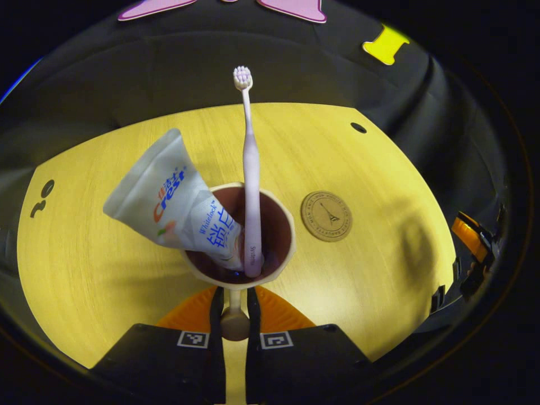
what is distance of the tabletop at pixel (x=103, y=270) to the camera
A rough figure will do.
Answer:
It's 15 cm away.
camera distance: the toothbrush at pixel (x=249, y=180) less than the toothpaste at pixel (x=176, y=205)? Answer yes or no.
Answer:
No.
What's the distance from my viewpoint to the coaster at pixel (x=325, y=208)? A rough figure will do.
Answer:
The depth is 28 cm.
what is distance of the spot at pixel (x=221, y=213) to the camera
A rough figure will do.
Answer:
It's roughly 9 cm from the lens.
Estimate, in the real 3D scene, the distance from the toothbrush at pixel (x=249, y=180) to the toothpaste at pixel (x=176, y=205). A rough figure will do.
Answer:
I'd say 6 cm.
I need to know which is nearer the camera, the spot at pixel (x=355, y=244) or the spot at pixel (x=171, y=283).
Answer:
The spot at pixel (x=171, y=283).
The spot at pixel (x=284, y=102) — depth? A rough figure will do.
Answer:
About 43 cm.
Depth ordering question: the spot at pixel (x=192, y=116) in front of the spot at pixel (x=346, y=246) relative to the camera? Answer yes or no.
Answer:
No.
